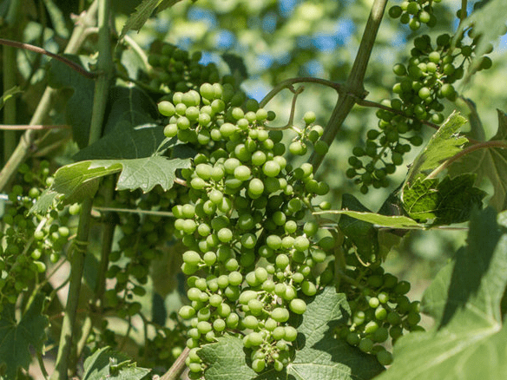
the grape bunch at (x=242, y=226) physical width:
0.082 m
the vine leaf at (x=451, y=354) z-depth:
0.455 m
